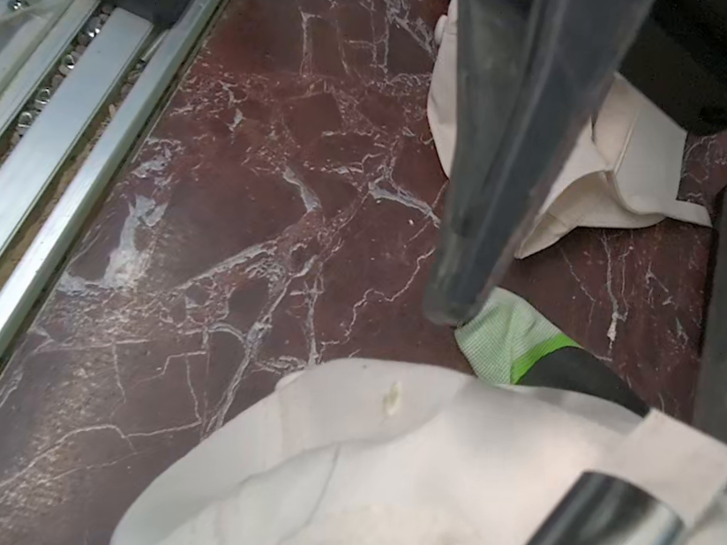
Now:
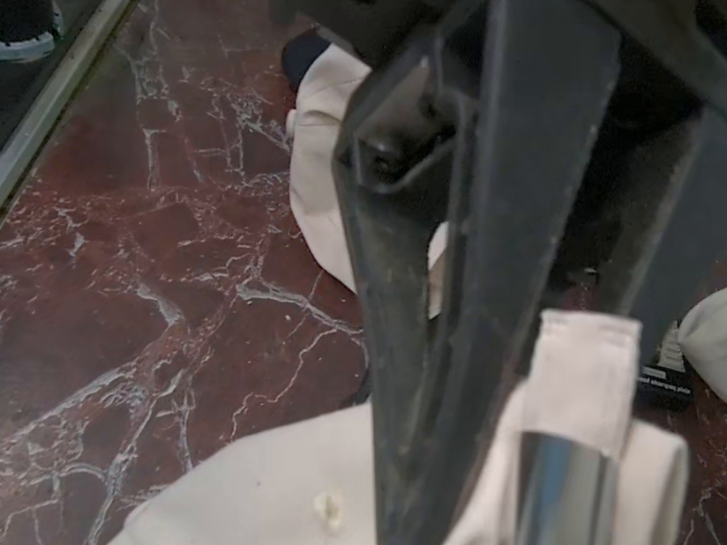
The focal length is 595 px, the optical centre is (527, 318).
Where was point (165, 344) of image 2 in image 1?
[302, 228]
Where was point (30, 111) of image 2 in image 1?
out of view
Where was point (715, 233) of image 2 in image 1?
moved
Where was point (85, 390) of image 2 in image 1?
[233, 259]
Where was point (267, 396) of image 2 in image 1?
[385, 294]
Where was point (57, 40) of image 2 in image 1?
out of view
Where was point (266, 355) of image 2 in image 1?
[388, 255]
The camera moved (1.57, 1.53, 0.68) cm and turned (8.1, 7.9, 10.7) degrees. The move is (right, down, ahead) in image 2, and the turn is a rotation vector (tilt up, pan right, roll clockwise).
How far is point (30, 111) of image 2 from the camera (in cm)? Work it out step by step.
Same point in image 1: out of view, so can't triangulate
Estimated depth ≈ 36.8 cm
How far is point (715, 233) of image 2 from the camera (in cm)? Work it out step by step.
Same point in image 1: it moved, so can't triangulate
Estimated depth ≈ 10.3 cm
